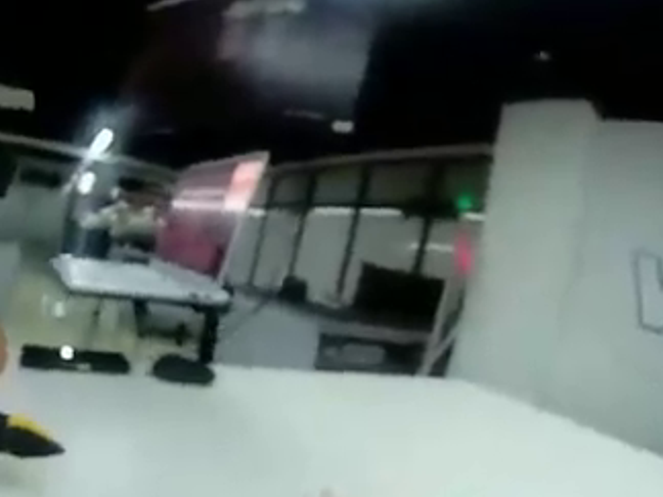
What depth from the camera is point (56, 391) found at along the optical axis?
0.420m

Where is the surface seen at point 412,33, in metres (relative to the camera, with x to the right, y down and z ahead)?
(0.610, -1.637, 2.952)

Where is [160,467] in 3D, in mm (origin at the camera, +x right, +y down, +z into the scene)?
(-152, 190, 328)

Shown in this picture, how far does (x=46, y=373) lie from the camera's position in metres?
0.465

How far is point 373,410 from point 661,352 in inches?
94.81

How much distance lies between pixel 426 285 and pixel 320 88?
105.18 inches

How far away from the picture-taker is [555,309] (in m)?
2.581

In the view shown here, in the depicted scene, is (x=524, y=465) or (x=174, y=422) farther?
(x=524, y=465)

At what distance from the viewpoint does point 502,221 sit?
3.014 meters

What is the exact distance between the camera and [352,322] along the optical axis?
2.609 m

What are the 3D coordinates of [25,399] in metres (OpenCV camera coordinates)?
(-0.336, 0.150, 0.368)

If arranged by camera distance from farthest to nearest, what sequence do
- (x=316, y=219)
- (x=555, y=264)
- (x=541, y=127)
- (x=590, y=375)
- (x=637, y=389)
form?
1. (x=316, y=219)
2. (x=541, y=127)
3. (x=555, y=264)
4. (x=590, y=375)
5. (x=637, y=389)

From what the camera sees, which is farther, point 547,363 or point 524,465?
point 547,363

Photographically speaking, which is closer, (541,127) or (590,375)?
(590,375)

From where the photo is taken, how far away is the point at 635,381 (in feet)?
6.950

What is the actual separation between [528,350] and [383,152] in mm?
2526

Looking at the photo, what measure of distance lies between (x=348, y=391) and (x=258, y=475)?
43.2 cm

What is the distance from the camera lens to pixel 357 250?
4297 mm

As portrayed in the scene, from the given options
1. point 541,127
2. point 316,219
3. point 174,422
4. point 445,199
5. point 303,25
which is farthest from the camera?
point 316,219

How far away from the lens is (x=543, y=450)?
635 millimetres

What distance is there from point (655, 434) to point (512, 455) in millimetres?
2231

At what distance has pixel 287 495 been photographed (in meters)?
0.336

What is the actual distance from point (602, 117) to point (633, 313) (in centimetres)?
148.8
